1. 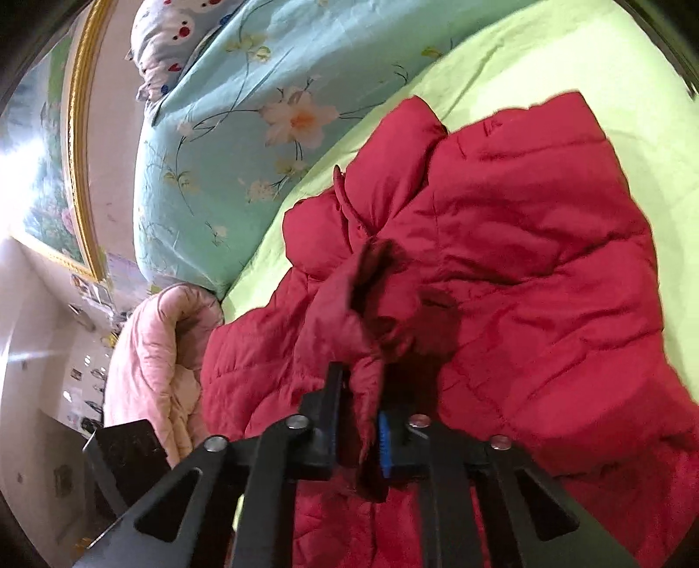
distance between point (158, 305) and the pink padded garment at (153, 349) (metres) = 0.115
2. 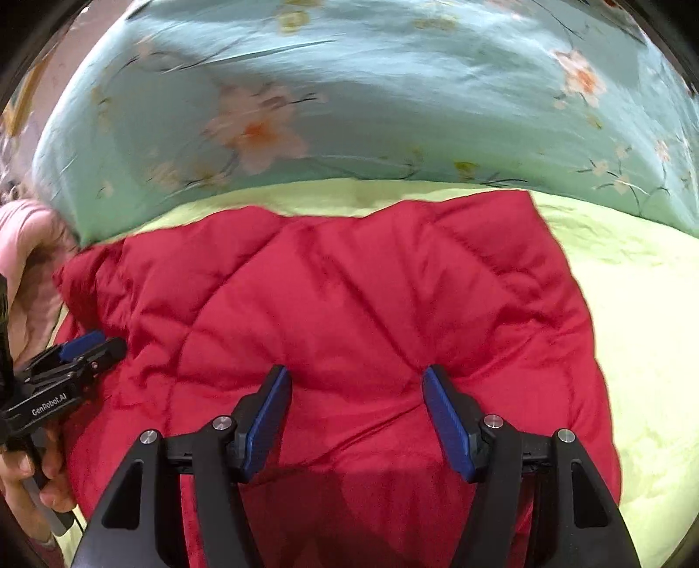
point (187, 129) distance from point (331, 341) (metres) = 0.267
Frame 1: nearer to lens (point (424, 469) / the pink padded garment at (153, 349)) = point (424, 469)
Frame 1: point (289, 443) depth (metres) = 0.068
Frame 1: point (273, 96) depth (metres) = 0.259
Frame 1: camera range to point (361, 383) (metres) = 0.101
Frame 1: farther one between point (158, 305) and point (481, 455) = point (158, 305)
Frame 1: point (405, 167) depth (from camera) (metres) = 0.213
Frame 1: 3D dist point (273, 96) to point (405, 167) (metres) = 0.210
